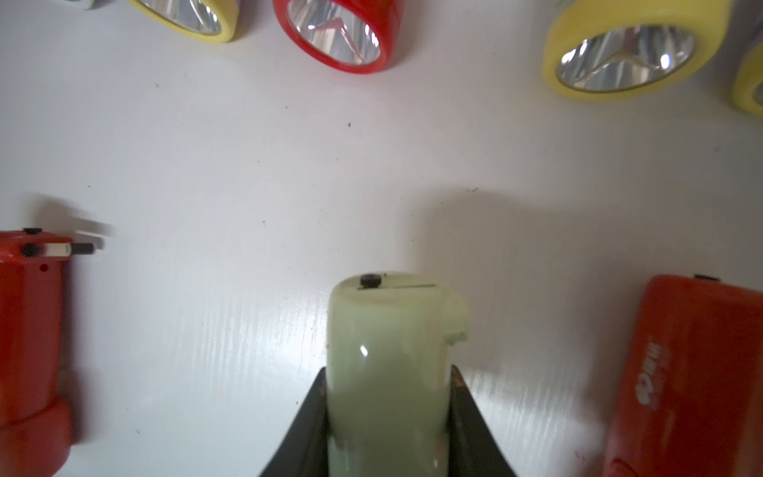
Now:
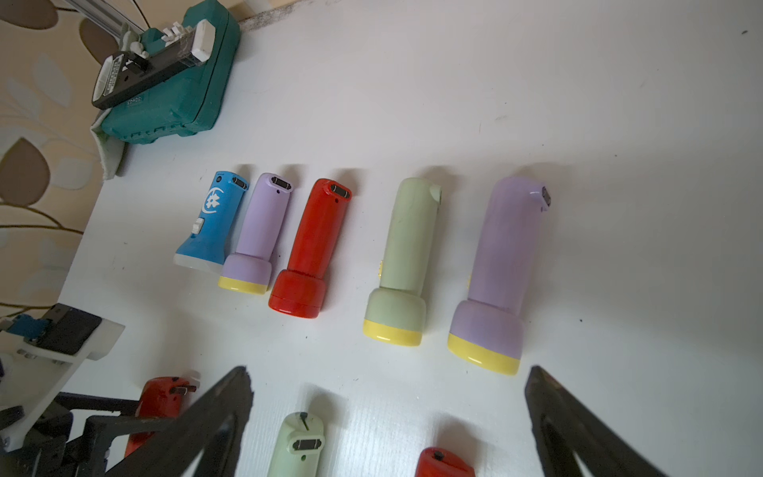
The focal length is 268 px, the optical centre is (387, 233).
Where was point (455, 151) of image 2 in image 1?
out of view
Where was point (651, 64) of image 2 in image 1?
out of view
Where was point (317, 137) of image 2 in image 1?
out of view
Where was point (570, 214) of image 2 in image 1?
out of view
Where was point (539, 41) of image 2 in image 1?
out of view
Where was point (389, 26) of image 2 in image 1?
out of view
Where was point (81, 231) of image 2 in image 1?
out of view
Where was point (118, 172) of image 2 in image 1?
out of view
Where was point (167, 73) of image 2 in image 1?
out of view
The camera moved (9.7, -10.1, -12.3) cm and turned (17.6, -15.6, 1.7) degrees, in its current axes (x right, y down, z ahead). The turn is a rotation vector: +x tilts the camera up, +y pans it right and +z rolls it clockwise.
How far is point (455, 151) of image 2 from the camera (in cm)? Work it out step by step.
In image 1: out of view, so can't triangulate
Estimated depth ≈ 24.5 cm
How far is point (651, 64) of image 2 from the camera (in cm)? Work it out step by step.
In image 1: out of view, so can't triangulate
Estimated depth ≈ 19.9 cm
